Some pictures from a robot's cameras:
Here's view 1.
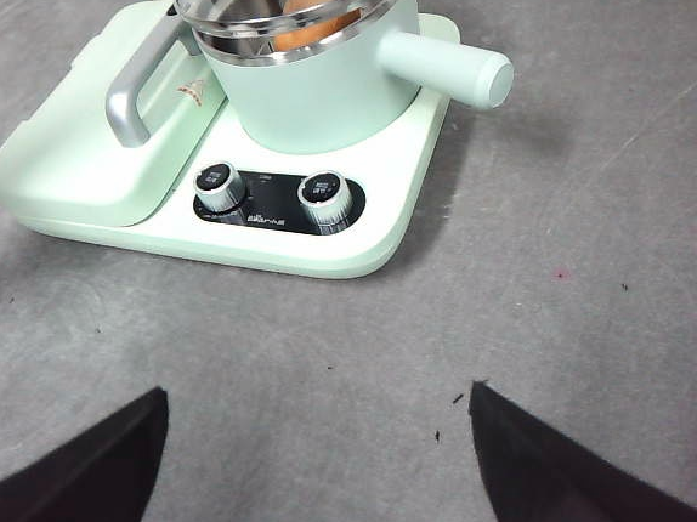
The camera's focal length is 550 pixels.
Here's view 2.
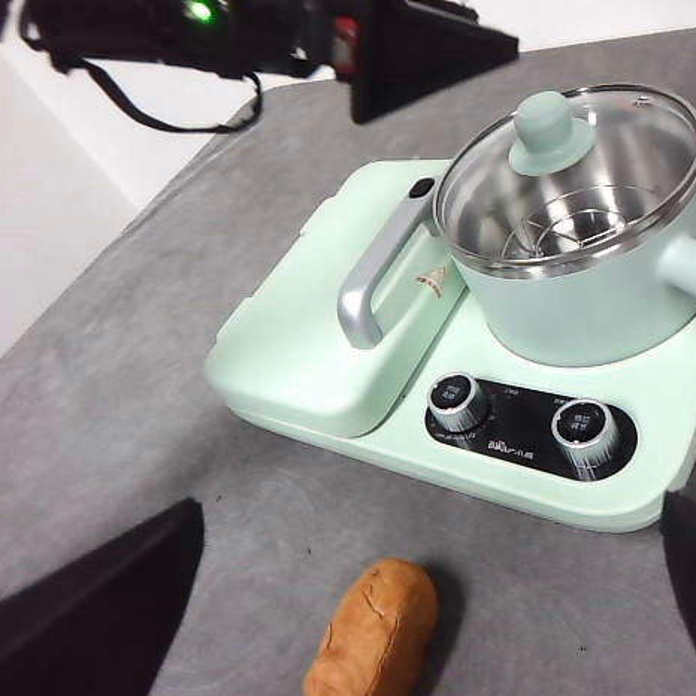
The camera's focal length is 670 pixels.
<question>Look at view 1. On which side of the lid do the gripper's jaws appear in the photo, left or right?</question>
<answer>right</answer>
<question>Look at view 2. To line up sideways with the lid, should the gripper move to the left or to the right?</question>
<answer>right</answer>
